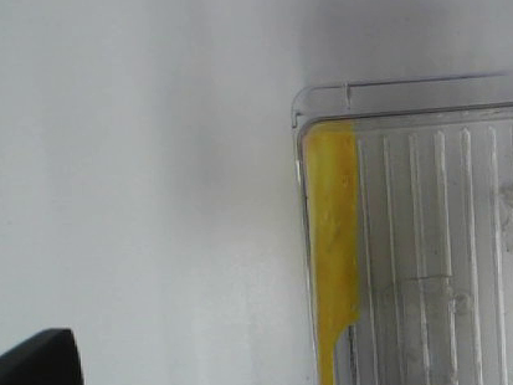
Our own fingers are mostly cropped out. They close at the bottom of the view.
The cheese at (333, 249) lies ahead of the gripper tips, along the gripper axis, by 12.0 cm.
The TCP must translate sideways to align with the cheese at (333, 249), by 0.4 cm to the right.
